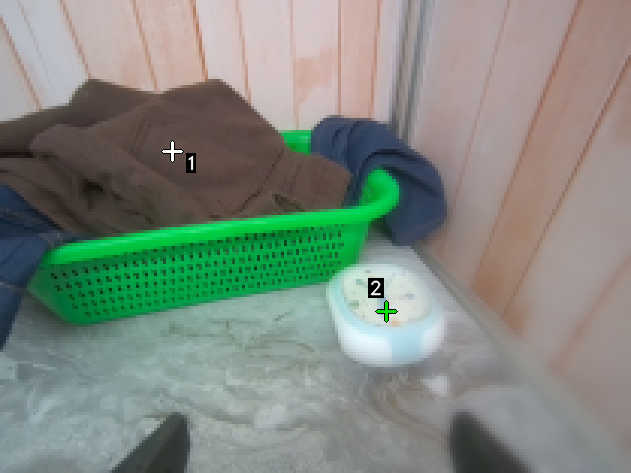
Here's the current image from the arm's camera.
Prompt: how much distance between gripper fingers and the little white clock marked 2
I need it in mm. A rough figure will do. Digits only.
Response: 168

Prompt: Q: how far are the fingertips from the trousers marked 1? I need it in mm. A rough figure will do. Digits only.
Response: 298

